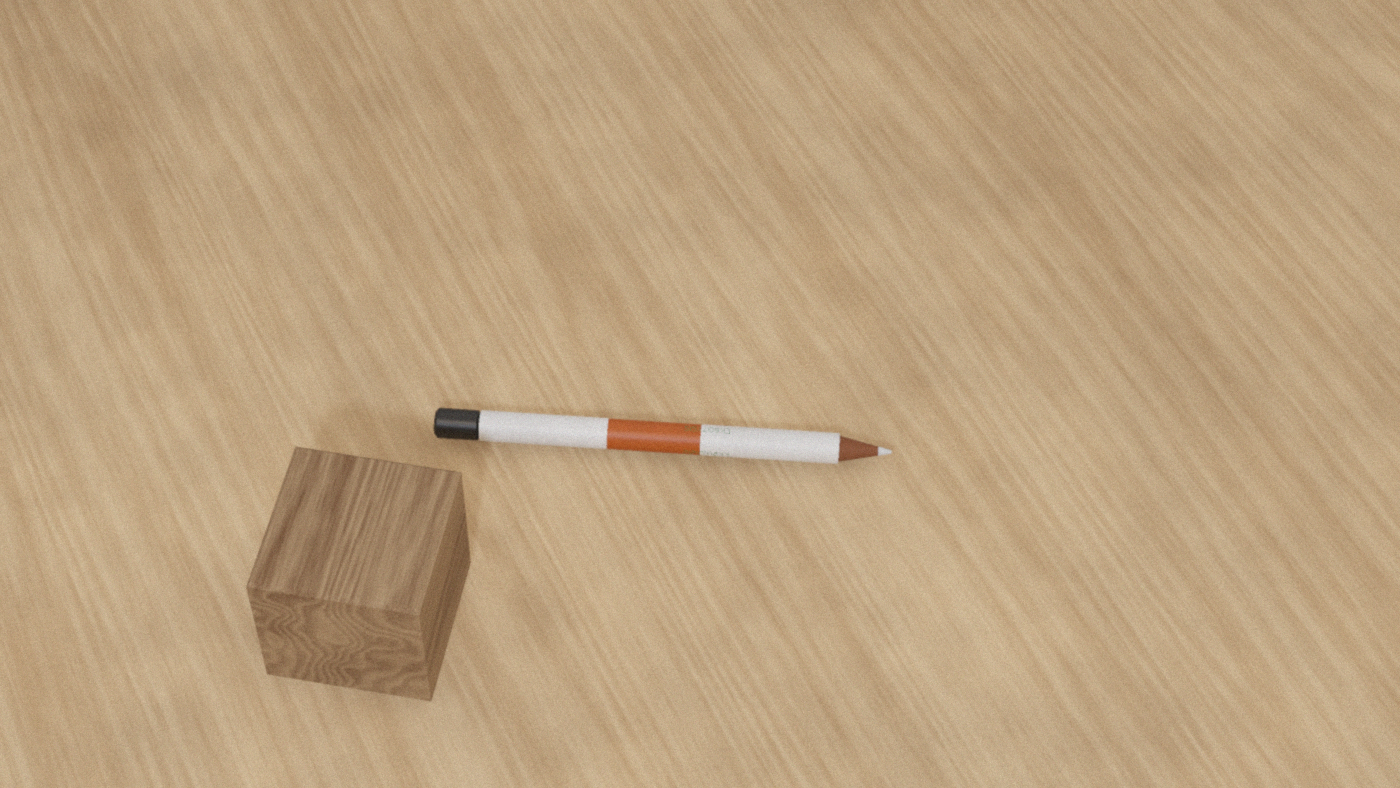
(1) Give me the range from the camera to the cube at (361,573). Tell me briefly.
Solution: 67.6 cm, roughly.
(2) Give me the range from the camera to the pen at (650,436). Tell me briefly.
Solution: 75.8 cm, roughly.
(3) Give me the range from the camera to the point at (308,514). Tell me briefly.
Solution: 68.8 cm, roughly.
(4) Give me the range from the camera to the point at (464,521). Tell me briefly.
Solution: 71.6 cm, roughly.
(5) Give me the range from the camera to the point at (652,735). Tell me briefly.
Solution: 70.2 cm, roughly.
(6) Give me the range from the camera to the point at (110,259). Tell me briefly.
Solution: 81.0 cm, roughly.
